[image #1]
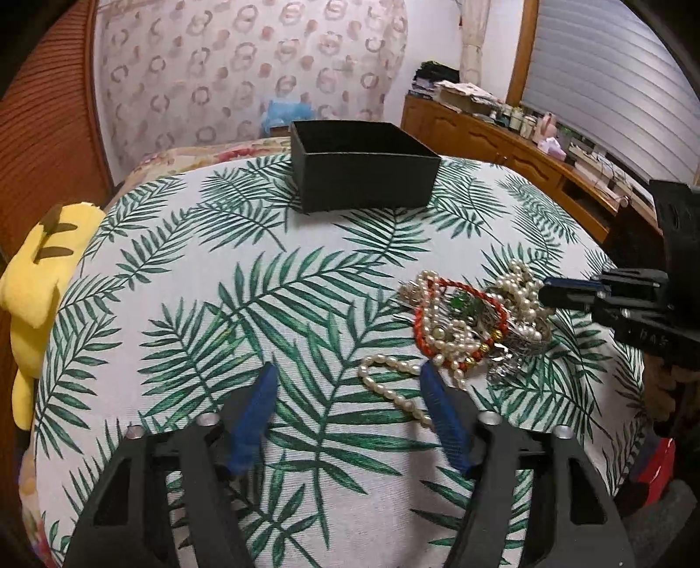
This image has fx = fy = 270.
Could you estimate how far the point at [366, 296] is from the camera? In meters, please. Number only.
0.172

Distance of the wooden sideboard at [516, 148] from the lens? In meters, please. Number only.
1.087

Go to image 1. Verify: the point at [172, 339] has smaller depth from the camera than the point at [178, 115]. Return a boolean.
true

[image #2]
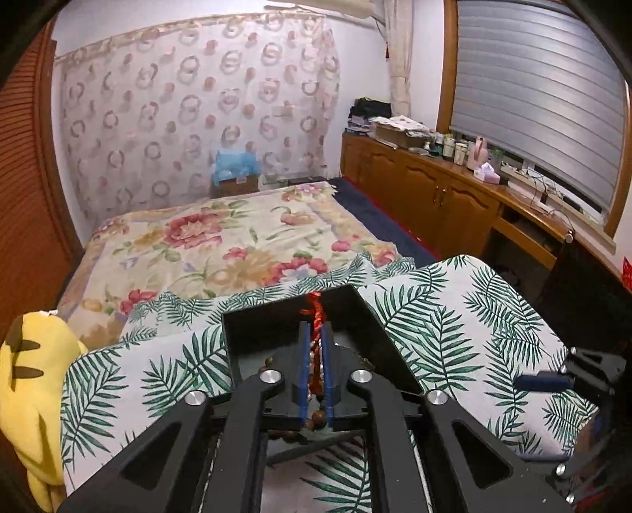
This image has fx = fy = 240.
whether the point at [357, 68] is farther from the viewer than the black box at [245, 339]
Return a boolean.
true

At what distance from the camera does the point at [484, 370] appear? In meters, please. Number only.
0.212

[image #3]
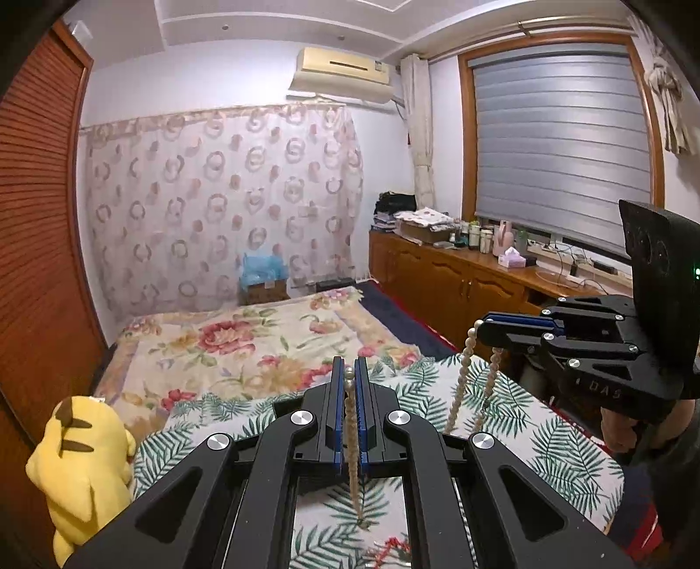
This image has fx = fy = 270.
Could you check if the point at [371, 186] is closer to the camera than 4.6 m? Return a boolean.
true

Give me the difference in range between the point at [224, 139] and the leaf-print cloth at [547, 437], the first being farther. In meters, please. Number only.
1.269

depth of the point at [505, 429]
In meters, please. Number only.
0.350

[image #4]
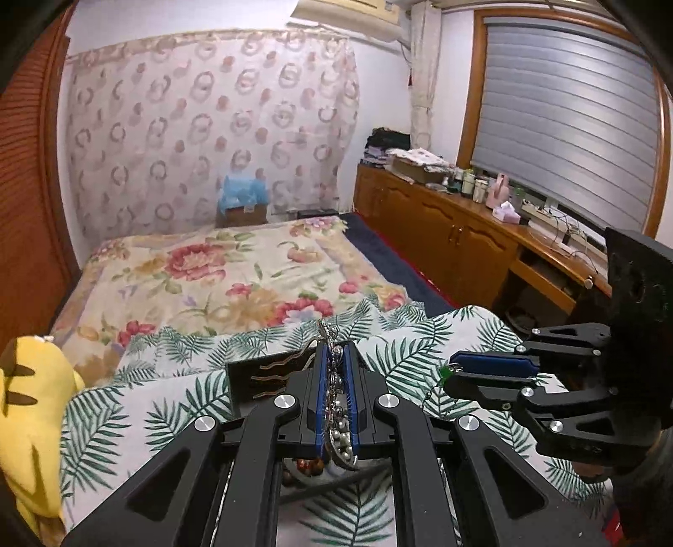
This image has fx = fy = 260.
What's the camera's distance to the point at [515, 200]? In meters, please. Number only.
1.259

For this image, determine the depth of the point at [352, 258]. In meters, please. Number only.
1.109

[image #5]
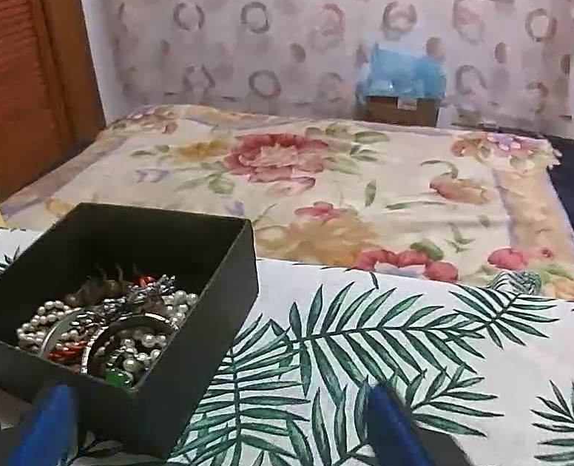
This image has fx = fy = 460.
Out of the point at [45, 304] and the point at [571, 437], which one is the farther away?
point at [45, 304]

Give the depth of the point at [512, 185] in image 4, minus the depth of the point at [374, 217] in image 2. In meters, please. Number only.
0.252

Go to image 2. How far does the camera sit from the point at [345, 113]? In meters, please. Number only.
1.853

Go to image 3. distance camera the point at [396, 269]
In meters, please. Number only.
2.137

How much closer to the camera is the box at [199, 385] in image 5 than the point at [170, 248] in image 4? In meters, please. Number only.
0.775

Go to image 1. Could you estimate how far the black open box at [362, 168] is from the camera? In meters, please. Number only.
0.205

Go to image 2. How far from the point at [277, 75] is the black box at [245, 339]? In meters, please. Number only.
1.987

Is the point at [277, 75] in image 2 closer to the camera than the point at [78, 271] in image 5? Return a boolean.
false

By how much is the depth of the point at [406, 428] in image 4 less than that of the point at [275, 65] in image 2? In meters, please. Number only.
1.298

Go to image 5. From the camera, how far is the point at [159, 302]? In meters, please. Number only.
0.240

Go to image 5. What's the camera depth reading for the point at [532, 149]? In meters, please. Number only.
1.165

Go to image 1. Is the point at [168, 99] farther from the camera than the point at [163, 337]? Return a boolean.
true

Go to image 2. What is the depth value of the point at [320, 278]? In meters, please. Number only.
0.712

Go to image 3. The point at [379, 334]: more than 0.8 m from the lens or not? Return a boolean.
true

